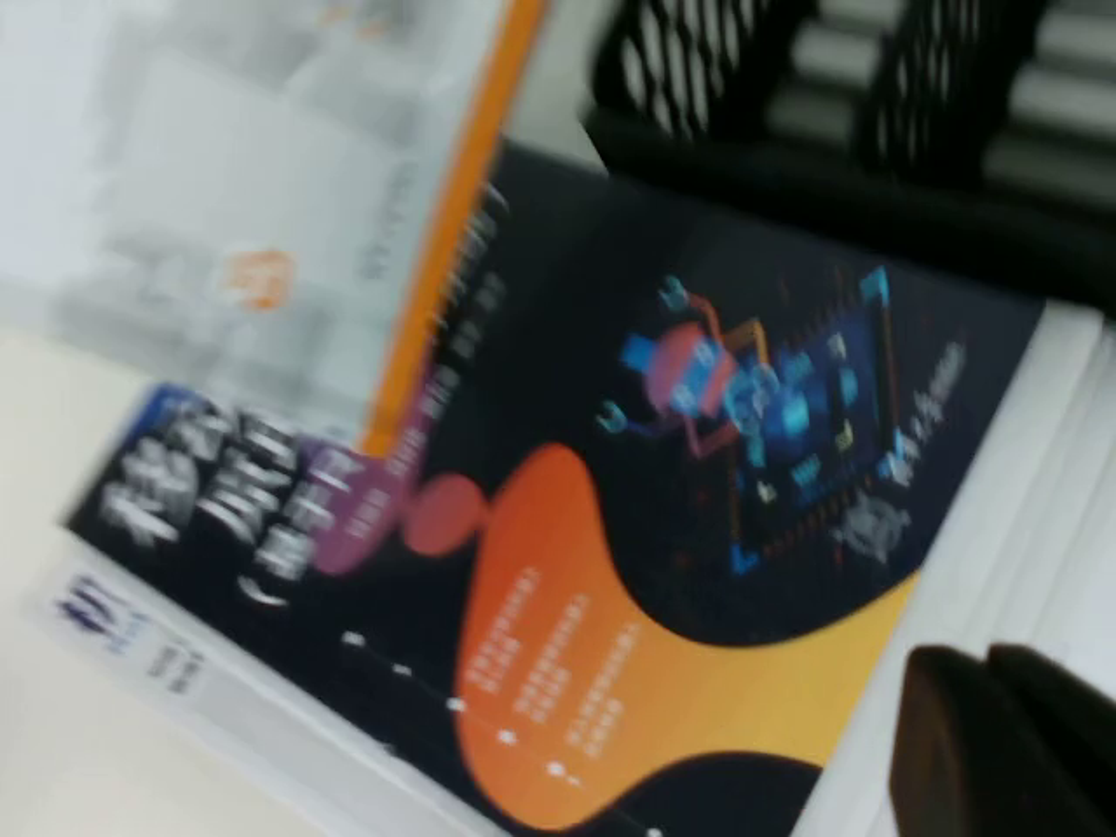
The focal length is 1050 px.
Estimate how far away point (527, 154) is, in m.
0.326
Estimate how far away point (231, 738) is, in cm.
33.1
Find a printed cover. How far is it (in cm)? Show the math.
Pixel: (614, 588)
Opposite edges: (395, 750), (664, 196)
Size in pixels = sqrt((664 - 395)^2 + (750 - 196)^2) = 616 px
True size ≈ 16.9 cm
Depth = focal length * true size / size in pixels = 1050 * 16.9 / 616 = 28.8 cm
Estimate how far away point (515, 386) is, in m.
0.300
